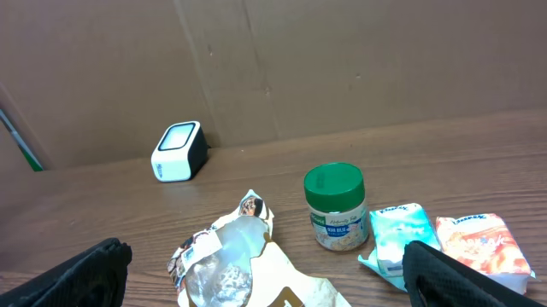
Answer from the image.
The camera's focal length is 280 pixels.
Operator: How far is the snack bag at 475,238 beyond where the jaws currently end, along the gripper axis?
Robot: 11.1 cm forward.
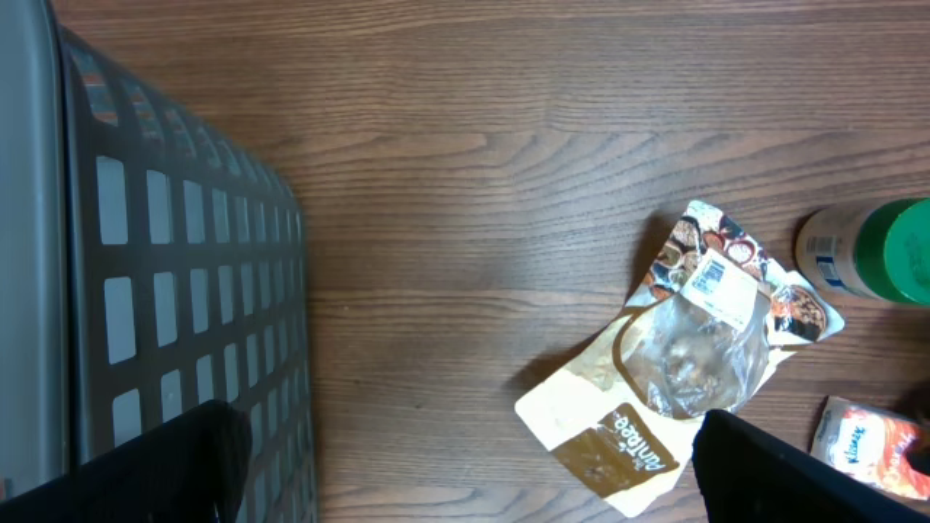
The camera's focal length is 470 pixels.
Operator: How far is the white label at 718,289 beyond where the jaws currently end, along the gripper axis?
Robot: 20.8 cm forward.
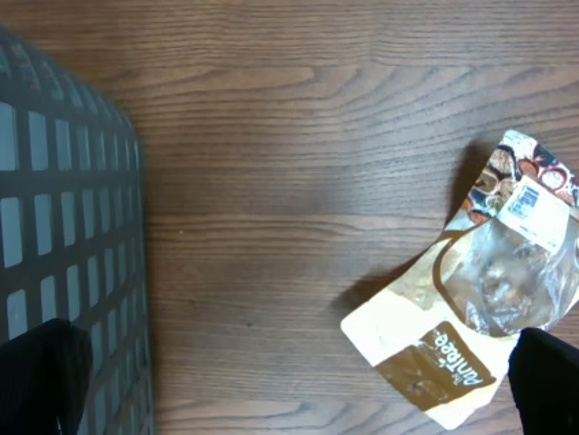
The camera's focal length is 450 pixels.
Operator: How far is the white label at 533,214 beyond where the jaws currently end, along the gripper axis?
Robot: 20.8 cm forward.
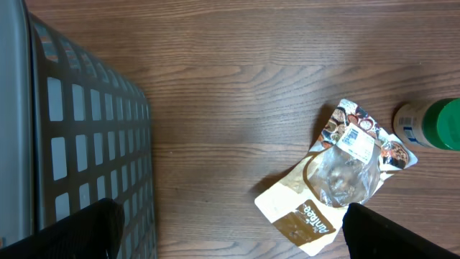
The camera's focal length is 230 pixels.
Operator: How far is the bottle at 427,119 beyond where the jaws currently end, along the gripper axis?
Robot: 19.8 cm forward.
